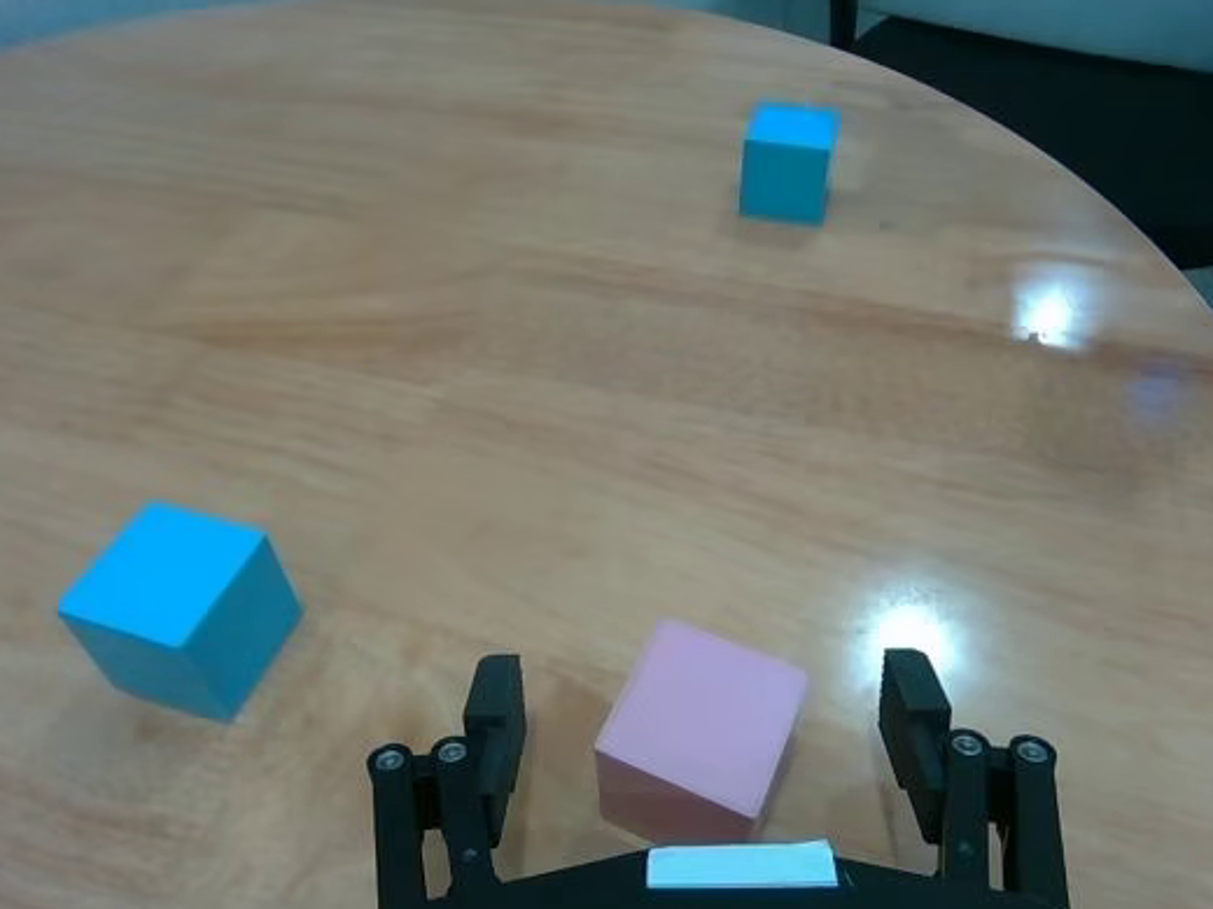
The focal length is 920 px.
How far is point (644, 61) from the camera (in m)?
0.43
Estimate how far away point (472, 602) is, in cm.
21.5
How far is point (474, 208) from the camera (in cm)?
33.7
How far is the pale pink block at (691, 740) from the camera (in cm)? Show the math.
True size ≈ 3.1 cm
Endpoints: (612, 710), (779, 774)
Apparent size = √((779 - 612)² + (774 - 710)²) = 179 px
Depth = focal length × true size / apparent size = 920 × 3.1 / 179 = 15.9 cm
